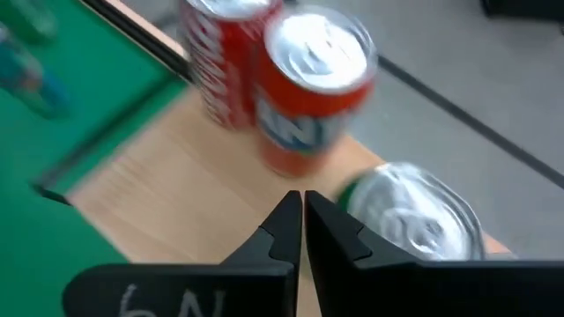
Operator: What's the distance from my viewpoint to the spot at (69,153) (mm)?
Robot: Roughly 387mm
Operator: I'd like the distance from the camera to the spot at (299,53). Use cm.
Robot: Roughly 14.3cm
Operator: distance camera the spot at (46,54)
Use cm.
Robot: Roughly 44.3cm
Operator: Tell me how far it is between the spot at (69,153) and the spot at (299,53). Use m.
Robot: Roughly 0.388m
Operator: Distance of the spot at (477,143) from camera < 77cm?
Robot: No
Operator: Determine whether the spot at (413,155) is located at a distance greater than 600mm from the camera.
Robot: Yes
